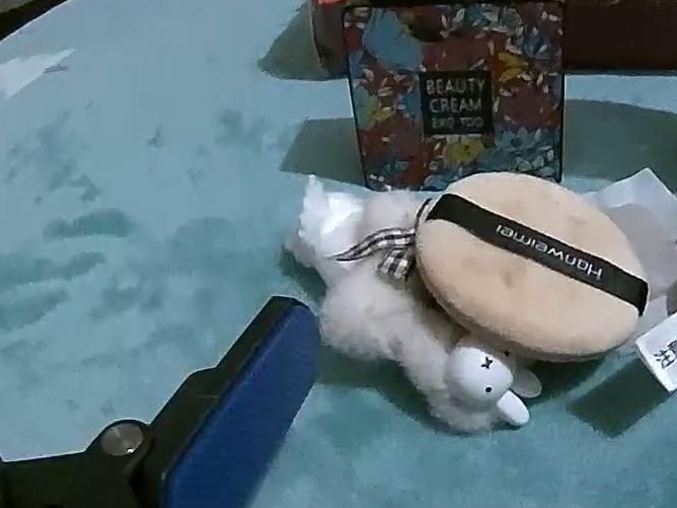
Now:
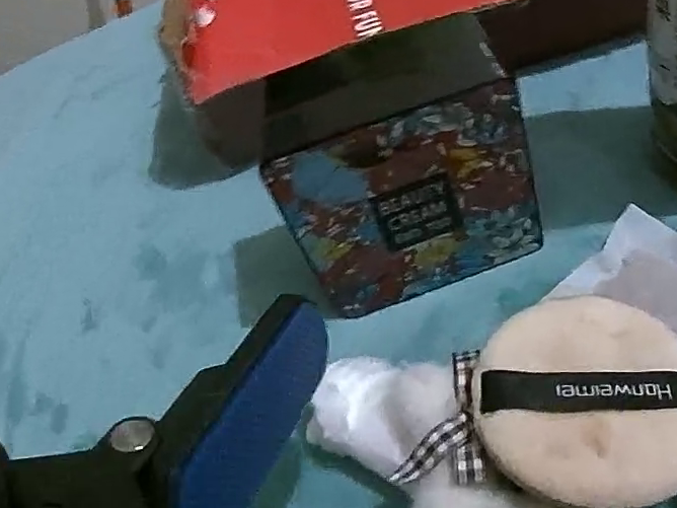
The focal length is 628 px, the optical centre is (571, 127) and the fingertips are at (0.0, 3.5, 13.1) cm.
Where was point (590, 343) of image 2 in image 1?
[545, 213]
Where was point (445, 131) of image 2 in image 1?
[497, 31]
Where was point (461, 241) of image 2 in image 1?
[488, 149]
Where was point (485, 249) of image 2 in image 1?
[507, 166]
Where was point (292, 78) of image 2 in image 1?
out of view
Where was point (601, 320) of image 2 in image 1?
[565, 205]
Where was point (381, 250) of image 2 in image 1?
[417, 130]
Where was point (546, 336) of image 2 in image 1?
[508, 193]
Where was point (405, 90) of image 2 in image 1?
out of view
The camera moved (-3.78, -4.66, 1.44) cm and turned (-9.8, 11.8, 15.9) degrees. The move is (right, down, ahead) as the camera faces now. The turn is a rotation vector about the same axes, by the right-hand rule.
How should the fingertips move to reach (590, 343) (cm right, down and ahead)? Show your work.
Match in image 1: (545, 213)
Lens distortion: small
Without the rotation = (545, 213) rotated by (9.8, -11.8, -15.9) degrees = (425, 129)
Parallax in y = 129 - 343 = -214 px
Pixels from centre = 129 - 127 = 2 px
Depth = (focal length × move down - pixels from centre × move ahead) / parallax = (628 × (-4.66) - 2 × 1.44) / (-214) = (-2926.48 - 2.88) / (-214) = -2929.36 / (-214) = 13.7 cm
Right of the camera ≈ 0.4 cm
Down from the camera ≈ 4.9 cm
Offset = (right, down, depth) - fingertips = (0.4, 4.9, 13.7) - (0.0, 3.5, 13.1) = (0.4, 1.4, 0.6) cm
Is that point where the fingertips would close? maybe
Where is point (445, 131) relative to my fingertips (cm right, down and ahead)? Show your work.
Match in image 1: (497, 31)
Lens distortion: small
Without the rotation = (497, 31) rotated by (9.8, -11.8, -15.9) degrees = (314, -44)
Parallax in y = -44 - 131 = -175 px
Pixels from centre = -44 - 127 = -171 px
Depth = (focal length × move down - pixels from centre × move ahead) / parallax = (628 × (-4.66) - (-171) × 1.44) / (-175) = (-2926.48 - (-246.24)) / (-175) = -2680.24 / (-175) = 15.3 cm
Right of the camera = (x - centre x) × depth / focal length = (445 - 571) × 15.3 / 628 = -3.1 cm
Down from the camera = (y - centre y) × depth / focal length = (131 - 127) × 15.3 / 628 = 0.1 cm
Offset = (right, down, depth) - fingertips = (-3.1, 0.1, 15.3) - (0.0, 3.5, 13.1) = (-3.1, -3.4, 2.2) cm
Is that point where the fingertips would close? no
